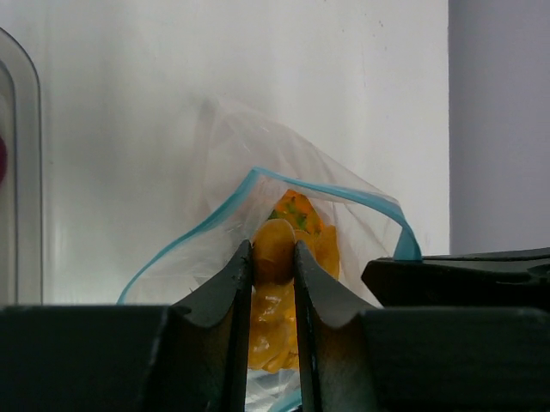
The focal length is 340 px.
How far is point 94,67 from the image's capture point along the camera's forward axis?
0.30m

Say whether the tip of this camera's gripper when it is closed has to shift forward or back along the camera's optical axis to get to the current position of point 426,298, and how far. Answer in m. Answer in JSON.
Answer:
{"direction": "back", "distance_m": 0.026}

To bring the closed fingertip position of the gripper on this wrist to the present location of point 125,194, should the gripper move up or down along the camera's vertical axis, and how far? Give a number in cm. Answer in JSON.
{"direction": "up", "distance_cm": 2.8}

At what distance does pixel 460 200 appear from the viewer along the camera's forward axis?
0.64 m

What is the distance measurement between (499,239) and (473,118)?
8.88 inches

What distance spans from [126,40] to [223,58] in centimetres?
9.8

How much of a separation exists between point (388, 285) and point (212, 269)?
0.788ft

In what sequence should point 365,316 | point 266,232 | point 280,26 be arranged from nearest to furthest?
point 365,316 < point 266,232 < point 280,26

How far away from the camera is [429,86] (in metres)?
0.56

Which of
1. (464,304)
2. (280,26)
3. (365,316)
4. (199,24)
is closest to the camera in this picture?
(365,316)

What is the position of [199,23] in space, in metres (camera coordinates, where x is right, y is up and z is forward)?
(-0.080, 0.193, 0.353)

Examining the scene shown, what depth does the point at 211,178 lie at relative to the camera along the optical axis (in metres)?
0.36

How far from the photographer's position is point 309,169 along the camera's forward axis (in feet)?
1.38

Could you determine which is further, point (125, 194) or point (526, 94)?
point (526, 94)

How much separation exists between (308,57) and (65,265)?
1.176 ft

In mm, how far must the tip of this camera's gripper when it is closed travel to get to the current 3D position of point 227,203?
222

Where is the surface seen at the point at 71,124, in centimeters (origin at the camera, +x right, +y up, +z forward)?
(-17.9, 7.2, 29.2)

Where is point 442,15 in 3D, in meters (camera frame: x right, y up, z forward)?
(0.291, 0.329, 0.572)

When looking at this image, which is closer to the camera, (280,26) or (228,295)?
(228,295)

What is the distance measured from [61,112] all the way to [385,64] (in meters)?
0.43

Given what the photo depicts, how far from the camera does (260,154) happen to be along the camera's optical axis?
389mm

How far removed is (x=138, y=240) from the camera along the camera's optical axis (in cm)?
32.2

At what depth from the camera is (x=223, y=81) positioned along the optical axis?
1.197 ft

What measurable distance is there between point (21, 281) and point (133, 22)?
0.836 ft

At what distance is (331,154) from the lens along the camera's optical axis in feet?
1.44

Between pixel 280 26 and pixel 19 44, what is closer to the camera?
pixel 19 44

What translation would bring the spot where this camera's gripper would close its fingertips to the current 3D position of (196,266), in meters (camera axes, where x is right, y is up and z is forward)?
(-0.080, -0.046, 0.196)
